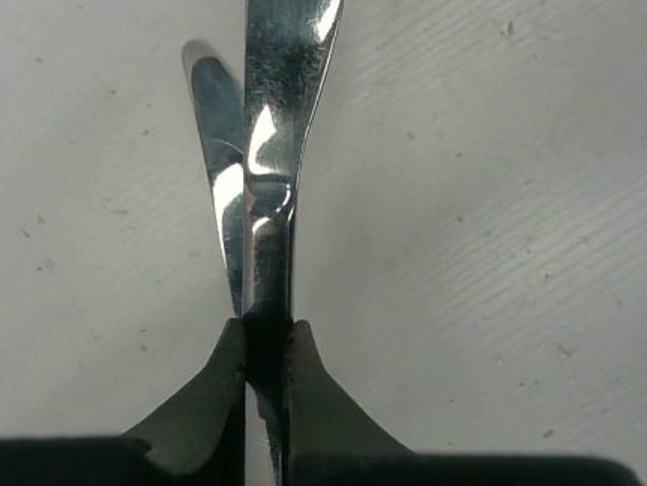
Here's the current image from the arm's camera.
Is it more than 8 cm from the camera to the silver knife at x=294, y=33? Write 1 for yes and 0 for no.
1
